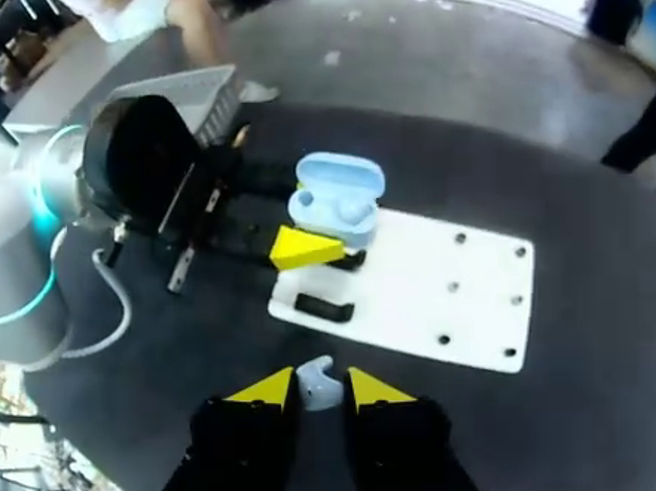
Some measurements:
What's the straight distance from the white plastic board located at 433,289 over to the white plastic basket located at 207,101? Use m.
Just about 0.399 m.
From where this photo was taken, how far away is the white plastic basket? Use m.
Maybe 0.394 m.
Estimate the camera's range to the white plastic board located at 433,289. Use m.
About 0.333 m from the camera.
